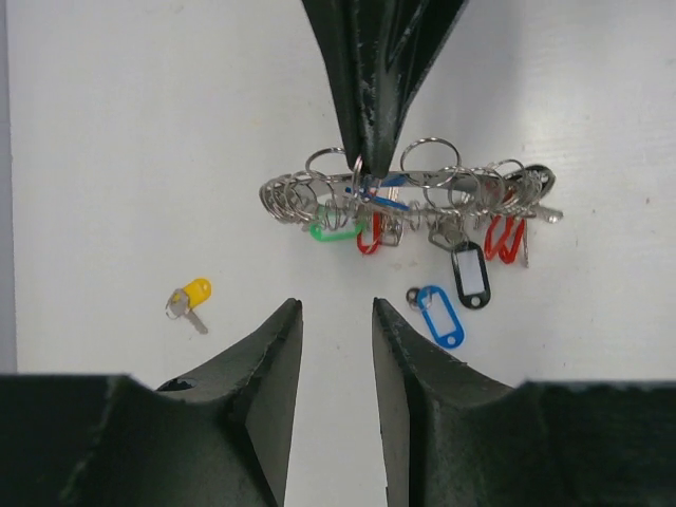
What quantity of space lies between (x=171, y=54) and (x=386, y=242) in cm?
29.1

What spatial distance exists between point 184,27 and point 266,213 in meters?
0.21

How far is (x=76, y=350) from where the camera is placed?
1.541ft

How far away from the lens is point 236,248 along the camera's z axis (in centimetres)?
37.8

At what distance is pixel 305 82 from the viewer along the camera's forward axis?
347 millimetres

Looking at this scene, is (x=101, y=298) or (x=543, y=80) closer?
(x=543, y=80)

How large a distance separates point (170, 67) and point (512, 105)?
1.064ft

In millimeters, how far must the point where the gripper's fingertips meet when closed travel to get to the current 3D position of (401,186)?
57

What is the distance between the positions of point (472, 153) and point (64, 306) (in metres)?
0.47

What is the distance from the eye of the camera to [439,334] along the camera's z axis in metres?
0.30

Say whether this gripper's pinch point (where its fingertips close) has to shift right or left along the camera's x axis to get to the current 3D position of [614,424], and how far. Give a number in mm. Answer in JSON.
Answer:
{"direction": "right", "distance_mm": 21}

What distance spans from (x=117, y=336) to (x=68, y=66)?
1.037 ft

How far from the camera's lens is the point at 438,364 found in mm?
87

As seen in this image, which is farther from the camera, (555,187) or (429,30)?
(555,187)

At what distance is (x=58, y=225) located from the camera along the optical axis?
481 millimetres

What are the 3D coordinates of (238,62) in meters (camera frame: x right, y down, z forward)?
(-0.091, -0.178, 0.375)

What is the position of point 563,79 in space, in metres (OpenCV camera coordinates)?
(0.148, -0.117, 0.270)

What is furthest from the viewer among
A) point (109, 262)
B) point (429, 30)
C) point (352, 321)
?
point (109, 262)

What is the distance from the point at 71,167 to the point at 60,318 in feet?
0.58

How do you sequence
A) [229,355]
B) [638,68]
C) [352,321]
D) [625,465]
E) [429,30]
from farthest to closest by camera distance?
1. [352,321]
2. [638,68]
3. [429,30]
4. [229,355]
5. [625,465]

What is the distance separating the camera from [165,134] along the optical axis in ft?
1.35

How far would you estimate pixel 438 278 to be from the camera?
0.30 meters

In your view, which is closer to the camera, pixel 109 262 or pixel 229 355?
pixel 229 355

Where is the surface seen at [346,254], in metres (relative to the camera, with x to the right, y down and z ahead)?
(0.007, -0.003, 0.334)

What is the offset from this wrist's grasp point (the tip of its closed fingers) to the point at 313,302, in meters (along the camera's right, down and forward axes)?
(-0.021, 0.019, 0.197)

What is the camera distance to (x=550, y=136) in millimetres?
273

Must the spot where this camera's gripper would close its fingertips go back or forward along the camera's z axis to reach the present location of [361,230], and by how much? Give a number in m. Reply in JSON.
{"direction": "forward", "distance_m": 0.179}
